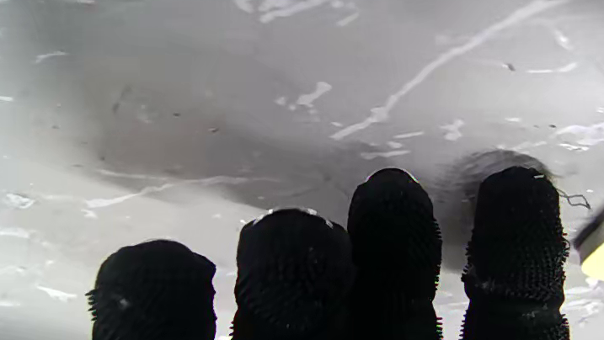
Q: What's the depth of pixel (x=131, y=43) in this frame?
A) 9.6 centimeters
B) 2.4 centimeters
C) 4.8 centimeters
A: A) 9.6 centimeters
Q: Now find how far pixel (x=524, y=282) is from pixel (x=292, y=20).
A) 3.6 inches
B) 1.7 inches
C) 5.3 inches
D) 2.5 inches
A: D) 2.5 inches
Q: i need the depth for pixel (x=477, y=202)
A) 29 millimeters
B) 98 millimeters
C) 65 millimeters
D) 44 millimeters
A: B) 98 millimeters
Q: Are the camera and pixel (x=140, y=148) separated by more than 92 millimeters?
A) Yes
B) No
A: A) Yes
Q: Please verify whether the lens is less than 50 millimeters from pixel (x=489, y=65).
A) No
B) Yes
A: A) No
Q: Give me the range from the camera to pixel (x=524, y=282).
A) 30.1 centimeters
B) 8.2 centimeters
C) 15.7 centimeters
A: B) 8.2 centimeters
